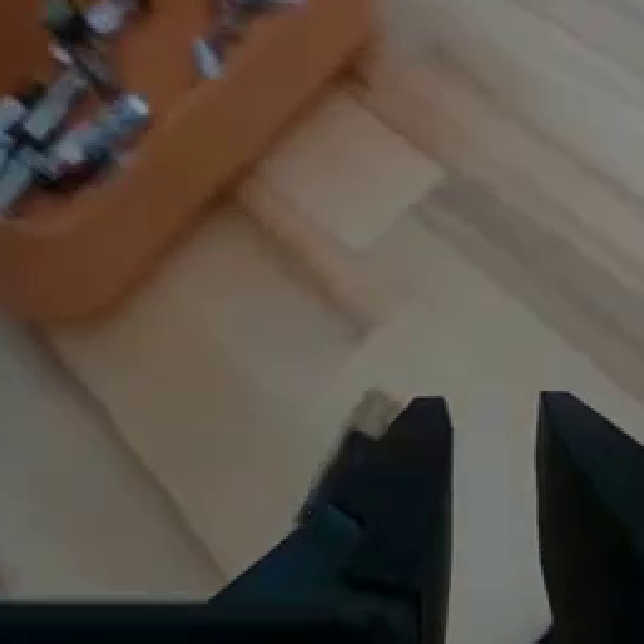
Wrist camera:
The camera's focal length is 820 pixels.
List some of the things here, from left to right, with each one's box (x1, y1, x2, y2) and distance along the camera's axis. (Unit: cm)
1. silver battery: [23, 68, 88, 143]; 32.2 cm
2. silver battery: [43, 93, 150, 178]; 30.2 cm
3. silver battery: [50, 43, 118, 95]; 30.0 cm

